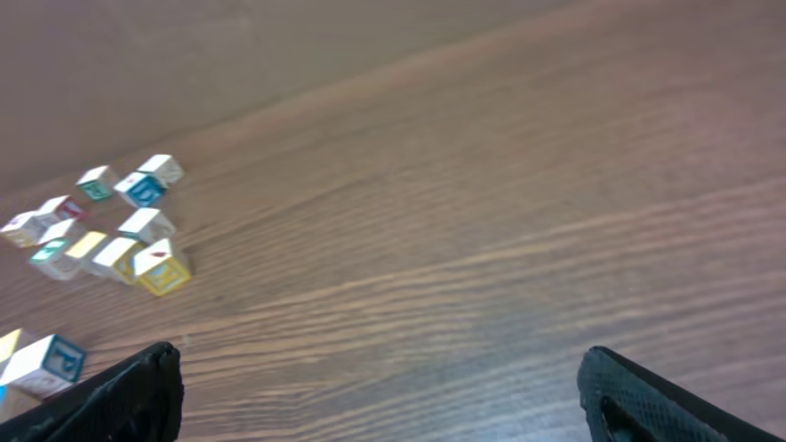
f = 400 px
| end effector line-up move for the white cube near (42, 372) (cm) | 23.9 to the left; 13.7 down |
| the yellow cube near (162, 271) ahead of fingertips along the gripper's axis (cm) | 20.2 |
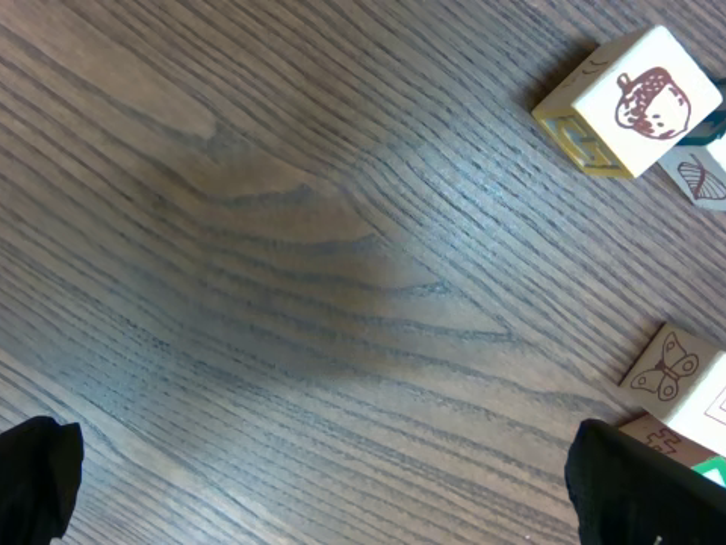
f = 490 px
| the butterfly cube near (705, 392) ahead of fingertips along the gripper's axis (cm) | 5.5 |
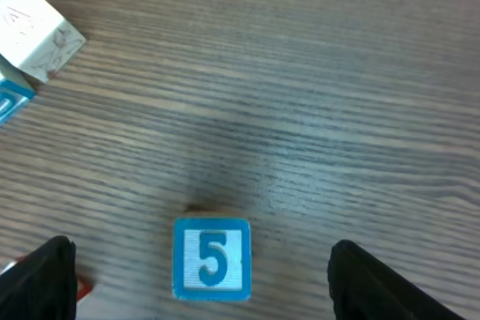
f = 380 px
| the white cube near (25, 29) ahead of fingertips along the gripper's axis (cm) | 9.3 |
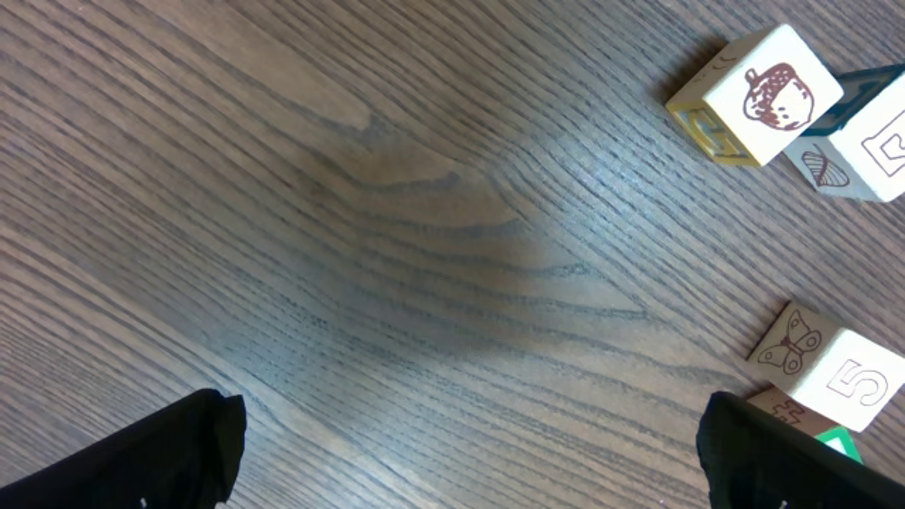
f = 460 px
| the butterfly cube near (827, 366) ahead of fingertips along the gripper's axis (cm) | 5.5 |
